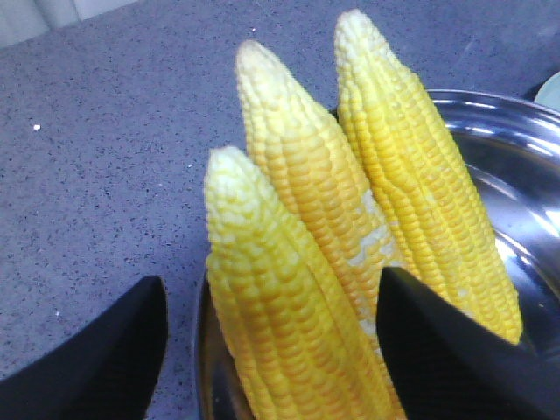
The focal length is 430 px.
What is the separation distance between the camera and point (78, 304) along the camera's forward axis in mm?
295

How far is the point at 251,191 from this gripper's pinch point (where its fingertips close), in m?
0.032

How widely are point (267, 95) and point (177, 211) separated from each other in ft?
0.653

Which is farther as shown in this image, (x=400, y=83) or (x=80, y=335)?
(x=400, y=83)

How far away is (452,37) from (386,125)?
33.2cm

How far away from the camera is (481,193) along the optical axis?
0.816 ft

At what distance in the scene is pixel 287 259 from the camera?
13.3 centimetres

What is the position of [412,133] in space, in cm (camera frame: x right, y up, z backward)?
(5.9, 2.4, -18.2)

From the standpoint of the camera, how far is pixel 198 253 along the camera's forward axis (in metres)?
0.318

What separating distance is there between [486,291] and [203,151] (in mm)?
236

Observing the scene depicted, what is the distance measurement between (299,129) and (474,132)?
0.392ft

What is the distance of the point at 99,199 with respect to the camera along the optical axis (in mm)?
334

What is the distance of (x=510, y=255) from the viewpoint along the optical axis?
262mm

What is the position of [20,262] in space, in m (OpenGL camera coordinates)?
(-0.175, -0.049, -0.307)

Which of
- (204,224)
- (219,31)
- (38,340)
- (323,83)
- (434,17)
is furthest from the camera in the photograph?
(434,17)

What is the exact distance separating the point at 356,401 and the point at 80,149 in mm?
295

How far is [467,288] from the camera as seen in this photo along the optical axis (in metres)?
0.200

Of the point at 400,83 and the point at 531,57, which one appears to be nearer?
the point at 400,83

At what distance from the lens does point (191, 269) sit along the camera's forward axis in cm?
31.1

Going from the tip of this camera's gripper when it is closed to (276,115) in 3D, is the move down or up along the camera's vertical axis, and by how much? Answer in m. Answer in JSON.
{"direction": "up", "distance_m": 0.057}

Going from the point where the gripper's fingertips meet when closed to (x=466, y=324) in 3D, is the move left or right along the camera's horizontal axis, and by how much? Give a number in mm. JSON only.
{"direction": "right", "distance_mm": 39}

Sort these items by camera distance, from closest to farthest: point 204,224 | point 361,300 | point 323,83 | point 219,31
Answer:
1. point 361,300
2. point 204,224
3. point 323,83
4. point 219,31

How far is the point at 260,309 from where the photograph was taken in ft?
0.429

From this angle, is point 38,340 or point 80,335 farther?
point 38,340

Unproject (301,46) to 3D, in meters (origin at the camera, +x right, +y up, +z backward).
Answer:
(0.030, 0.143, -0.431)

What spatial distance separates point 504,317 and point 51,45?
42.3cm

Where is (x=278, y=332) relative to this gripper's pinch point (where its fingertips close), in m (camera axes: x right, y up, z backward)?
(0.002, -0.013, -0.013)
